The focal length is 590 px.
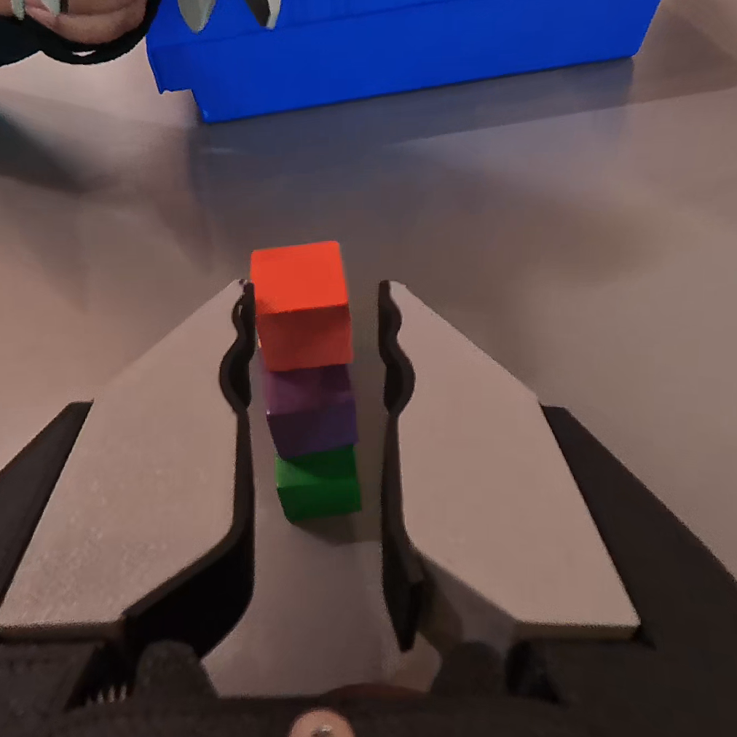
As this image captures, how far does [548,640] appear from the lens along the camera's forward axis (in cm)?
6.6

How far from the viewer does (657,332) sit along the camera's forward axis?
23.8 cm

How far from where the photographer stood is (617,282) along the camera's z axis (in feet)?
0.837

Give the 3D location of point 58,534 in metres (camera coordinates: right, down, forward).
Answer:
(-0.038, 0.020, 0.070)

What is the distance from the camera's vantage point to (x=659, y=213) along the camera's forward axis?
27.9cm

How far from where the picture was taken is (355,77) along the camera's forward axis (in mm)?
332

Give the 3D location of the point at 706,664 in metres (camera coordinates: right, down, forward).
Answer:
(0.034, 0.030, 0.064)

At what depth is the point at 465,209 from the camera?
287 mm

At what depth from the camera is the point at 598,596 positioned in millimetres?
70

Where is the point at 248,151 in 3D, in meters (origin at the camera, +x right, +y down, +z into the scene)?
(-0.070, -0.125, 0.323)

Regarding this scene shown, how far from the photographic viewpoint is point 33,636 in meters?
0.061

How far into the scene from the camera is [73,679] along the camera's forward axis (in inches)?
2.24
